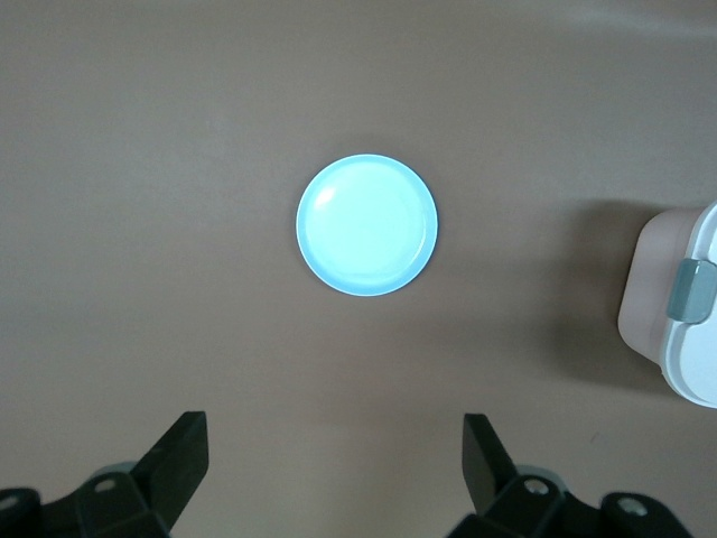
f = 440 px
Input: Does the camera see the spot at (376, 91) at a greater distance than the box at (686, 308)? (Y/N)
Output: Y
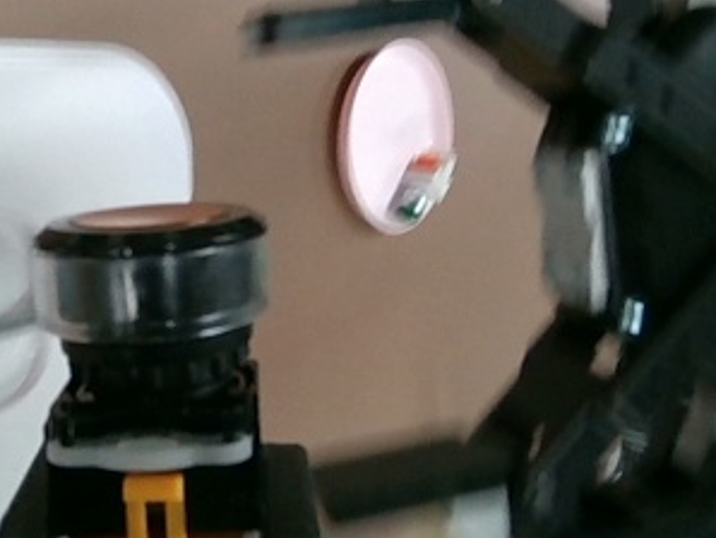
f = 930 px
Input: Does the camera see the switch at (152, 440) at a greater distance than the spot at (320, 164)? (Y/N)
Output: N
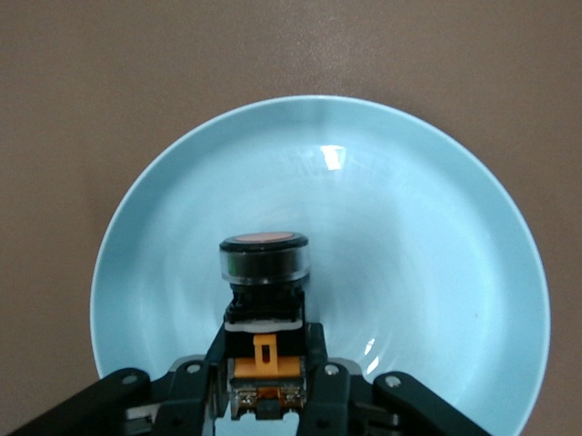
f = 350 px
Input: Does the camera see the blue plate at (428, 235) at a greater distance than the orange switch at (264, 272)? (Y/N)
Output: Y
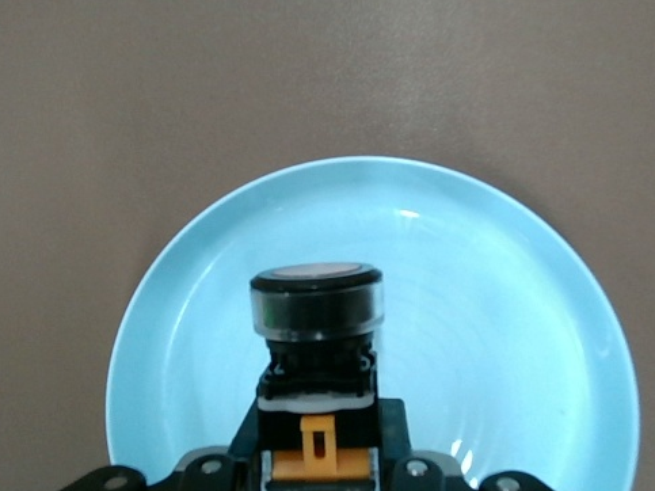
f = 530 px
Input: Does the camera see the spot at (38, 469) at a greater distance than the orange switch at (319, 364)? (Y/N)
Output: Y
